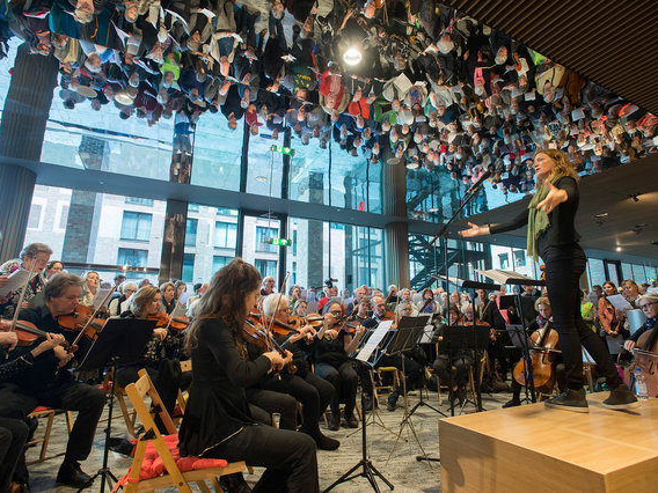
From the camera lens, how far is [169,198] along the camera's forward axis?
8685mm

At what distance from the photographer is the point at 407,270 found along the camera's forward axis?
34.4ft

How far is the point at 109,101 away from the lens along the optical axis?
7398mm

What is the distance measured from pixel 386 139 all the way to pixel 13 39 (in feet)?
27.0

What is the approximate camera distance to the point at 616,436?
1704 mm

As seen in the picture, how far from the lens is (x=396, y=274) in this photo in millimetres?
10361

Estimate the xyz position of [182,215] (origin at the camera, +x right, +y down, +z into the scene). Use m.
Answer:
(-3.44, -0.72, 8.75)

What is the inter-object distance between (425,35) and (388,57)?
0.67 meters

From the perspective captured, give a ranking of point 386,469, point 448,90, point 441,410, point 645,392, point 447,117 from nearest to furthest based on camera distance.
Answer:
1. point 386,469
2. point 645,392
3. point 441,410
4. point 448,90
5. point 447,117

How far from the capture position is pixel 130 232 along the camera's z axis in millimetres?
8531

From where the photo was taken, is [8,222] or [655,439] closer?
[655,439]

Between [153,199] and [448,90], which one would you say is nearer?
[448,90]

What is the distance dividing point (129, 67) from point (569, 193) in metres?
6.92

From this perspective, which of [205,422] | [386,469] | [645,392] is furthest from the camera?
[645,392]

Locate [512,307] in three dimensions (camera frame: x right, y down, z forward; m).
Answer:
(2.90, 0.96, 5.87)

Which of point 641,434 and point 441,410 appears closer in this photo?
point 641,434

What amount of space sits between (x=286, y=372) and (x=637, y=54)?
371cm

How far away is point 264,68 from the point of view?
631cm

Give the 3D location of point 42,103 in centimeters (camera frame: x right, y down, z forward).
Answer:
(-537, -268, 699)

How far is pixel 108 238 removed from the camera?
8.25 metres

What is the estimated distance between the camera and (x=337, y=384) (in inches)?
156

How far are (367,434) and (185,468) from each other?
2496 millimetres

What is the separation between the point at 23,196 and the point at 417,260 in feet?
33.6
